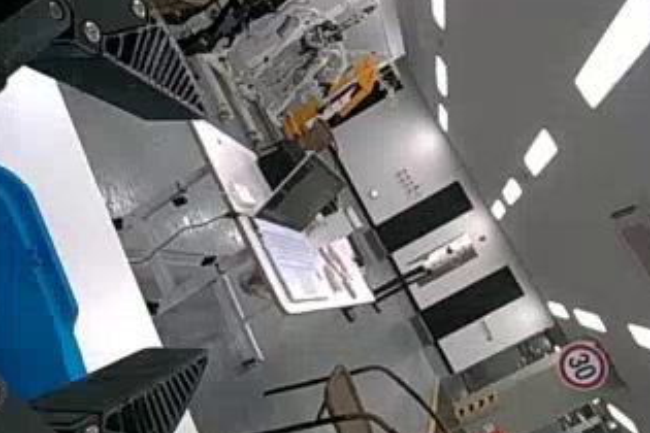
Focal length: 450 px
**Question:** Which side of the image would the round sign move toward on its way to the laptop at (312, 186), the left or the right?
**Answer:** left

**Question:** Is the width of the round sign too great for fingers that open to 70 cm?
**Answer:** No.

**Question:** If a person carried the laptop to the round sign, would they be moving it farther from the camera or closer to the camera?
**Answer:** farther

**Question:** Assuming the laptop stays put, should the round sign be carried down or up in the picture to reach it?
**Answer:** up

